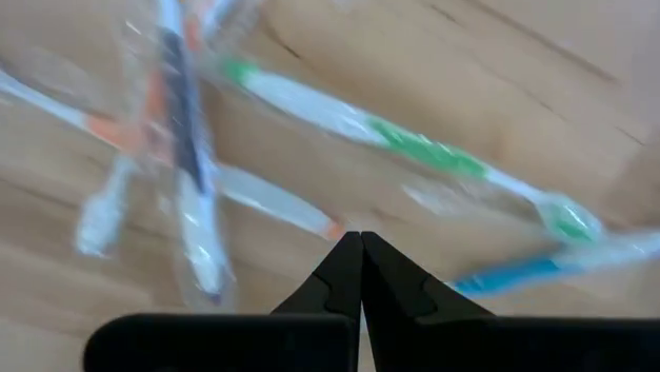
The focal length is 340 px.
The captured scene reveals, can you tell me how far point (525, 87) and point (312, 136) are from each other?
0.10m

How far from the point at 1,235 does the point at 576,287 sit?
11.52 inches

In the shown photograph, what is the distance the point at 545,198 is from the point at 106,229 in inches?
8.34

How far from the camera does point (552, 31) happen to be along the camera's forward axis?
13.8 centimetres

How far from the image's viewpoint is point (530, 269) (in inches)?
7.00

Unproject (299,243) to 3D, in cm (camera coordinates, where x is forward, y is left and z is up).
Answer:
(16.7, 1.5, -2.8)

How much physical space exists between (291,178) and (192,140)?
4.5 centimetres

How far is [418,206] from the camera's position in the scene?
0.16 meters

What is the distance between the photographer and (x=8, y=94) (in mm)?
137

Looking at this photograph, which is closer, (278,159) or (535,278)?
(278,159)

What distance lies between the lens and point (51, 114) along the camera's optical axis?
14.0 cm

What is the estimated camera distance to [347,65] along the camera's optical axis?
139 millimetres

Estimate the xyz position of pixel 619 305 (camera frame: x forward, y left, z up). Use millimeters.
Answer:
(190, -163, -67)

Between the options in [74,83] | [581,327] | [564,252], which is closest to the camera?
[581,327]

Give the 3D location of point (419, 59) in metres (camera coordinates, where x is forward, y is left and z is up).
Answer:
(0.140, -0.037, 0.052)

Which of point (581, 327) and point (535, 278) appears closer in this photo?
point (581, 327)

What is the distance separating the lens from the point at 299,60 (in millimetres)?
138

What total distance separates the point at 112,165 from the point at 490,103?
0.17 m

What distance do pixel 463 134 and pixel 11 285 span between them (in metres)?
0.23

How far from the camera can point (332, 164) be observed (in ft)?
0.51

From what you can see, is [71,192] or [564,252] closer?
[71,192]

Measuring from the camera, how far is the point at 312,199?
159 mm

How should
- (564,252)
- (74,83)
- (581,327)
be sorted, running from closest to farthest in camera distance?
1. (581,327)
2. (74,83)
3. (564,252)
